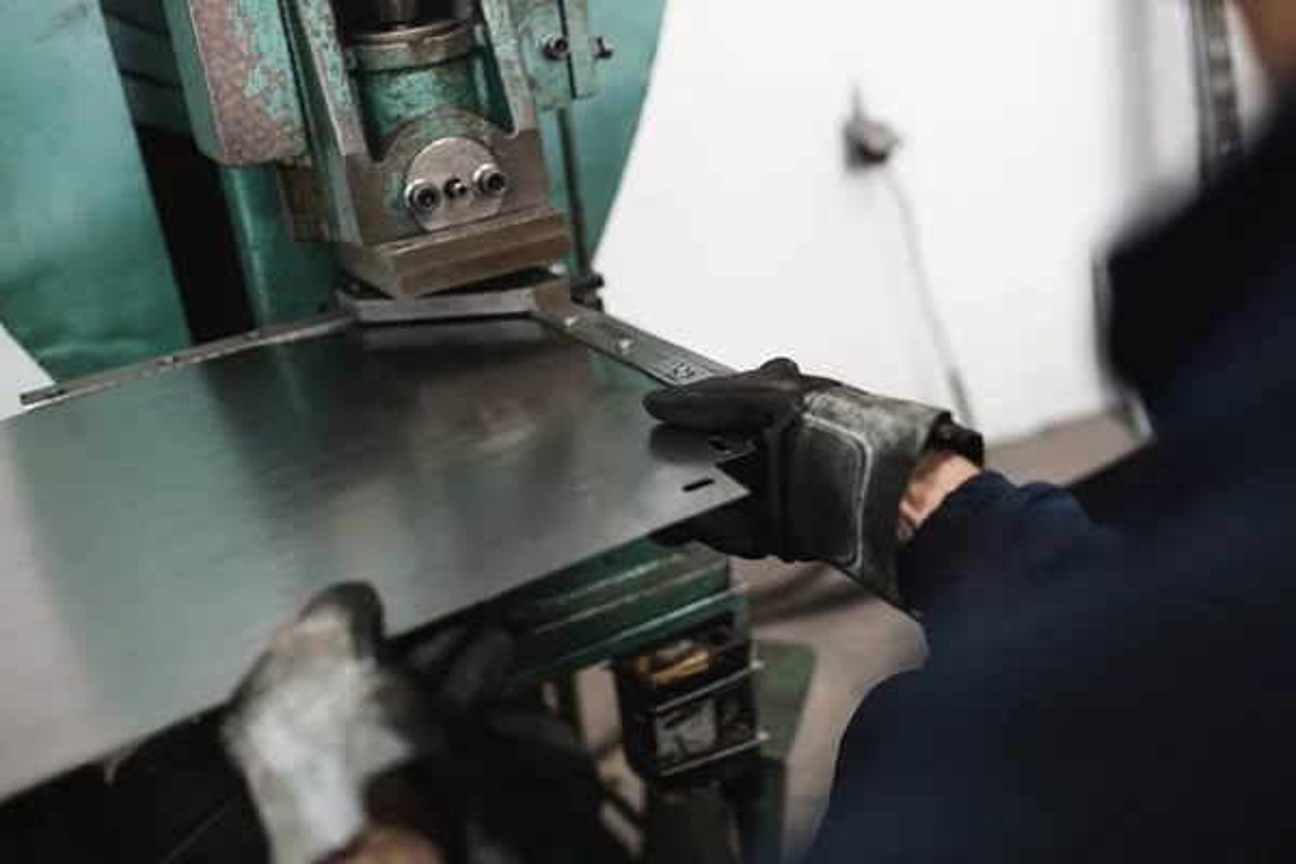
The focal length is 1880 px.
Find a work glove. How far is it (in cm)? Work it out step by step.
Position in the image: (813, 467)
Edges: (649, 411), (981, 463)
Apparent size = sqrt((981 - 649)^2 + (463 - 411)^2) = 336 px
True size: about 22.0 cm
Distance = focal length * true size / apparent size = 1880 * 22.0 / 336 = 123.1 cm
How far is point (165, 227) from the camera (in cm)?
158.2
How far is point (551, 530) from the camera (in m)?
1.14
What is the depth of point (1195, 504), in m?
0.93
